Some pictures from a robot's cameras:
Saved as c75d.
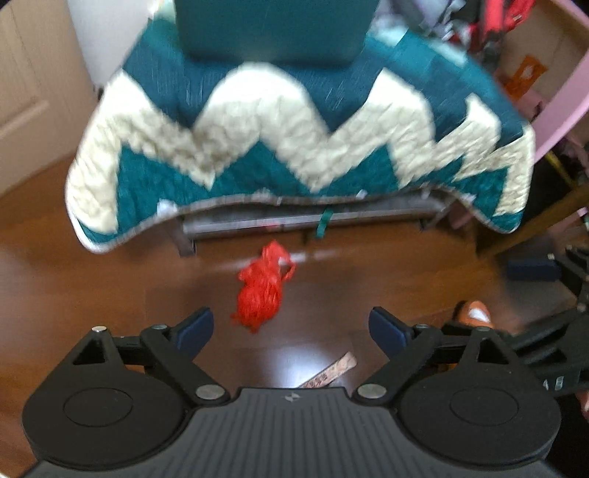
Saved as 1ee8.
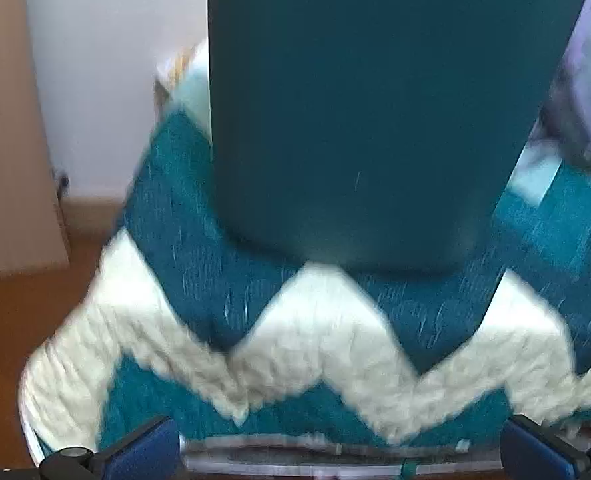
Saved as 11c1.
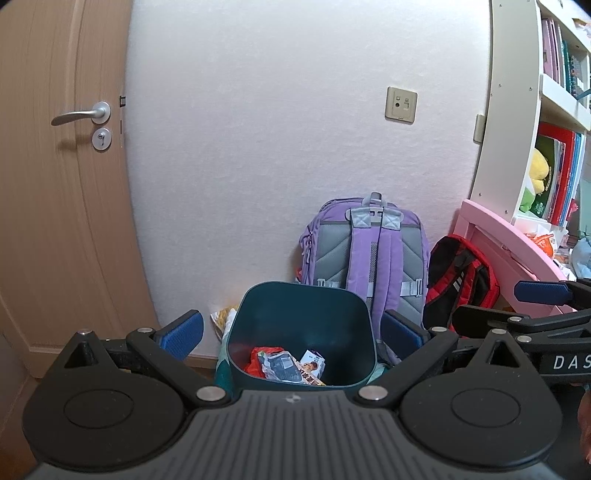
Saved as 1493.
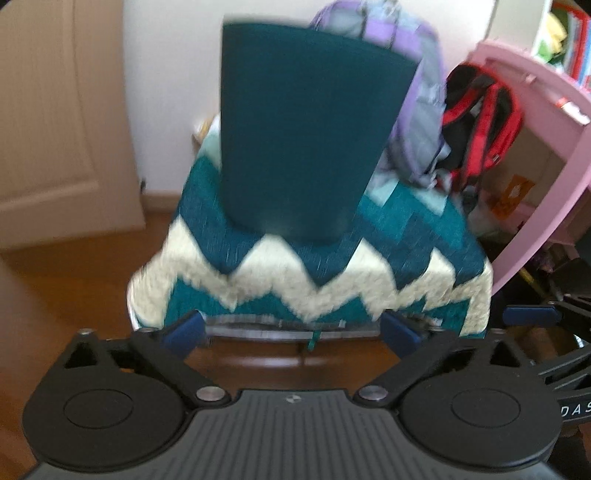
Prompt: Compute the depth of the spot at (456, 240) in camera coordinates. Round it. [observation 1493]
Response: 49 cm

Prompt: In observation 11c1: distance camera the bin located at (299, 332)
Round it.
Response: 57 cm

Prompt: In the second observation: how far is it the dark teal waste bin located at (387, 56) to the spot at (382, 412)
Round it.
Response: 27 cm

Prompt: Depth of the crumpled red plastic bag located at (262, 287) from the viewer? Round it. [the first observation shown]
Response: 48 cm

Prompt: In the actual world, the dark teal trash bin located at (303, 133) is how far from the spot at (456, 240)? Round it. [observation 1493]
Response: 40 cm

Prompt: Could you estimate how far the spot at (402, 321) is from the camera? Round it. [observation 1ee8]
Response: 32 cm

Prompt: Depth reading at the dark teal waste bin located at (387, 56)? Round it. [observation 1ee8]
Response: 24 cm

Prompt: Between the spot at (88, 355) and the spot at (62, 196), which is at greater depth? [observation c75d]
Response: the spot at (62, 196)

